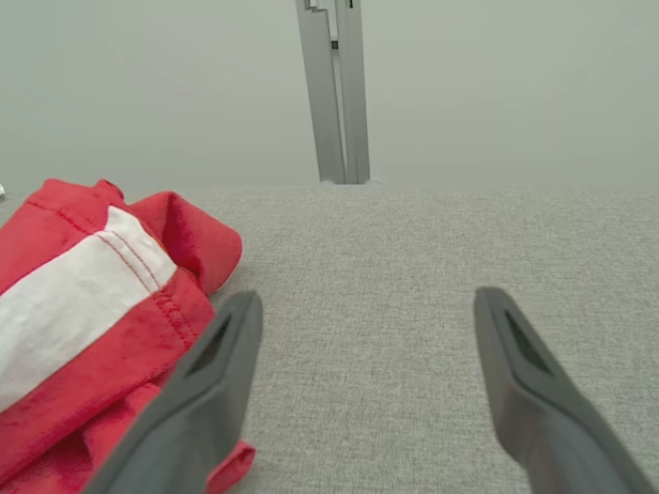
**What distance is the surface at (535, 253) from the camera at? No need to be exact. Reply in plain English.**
The camera sees the surface at (535, 253) at a depth of 0.32 m.

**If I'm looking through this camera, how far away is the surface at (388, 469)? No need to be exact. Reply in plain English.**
The photo places the surface at (388, 469) at a depth of 0.20 m.

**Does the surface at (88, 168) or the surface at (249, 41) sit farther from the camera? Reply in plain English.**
Between the surface at (88, 168) and the surface at (249, 41), the greater distance from the camera belongs to the surface at (88, 168).

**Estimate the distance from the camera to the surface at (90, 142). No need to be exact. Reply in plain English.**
In camera coordinates, the surface at (90, 142) has a depth of 0.82 m.

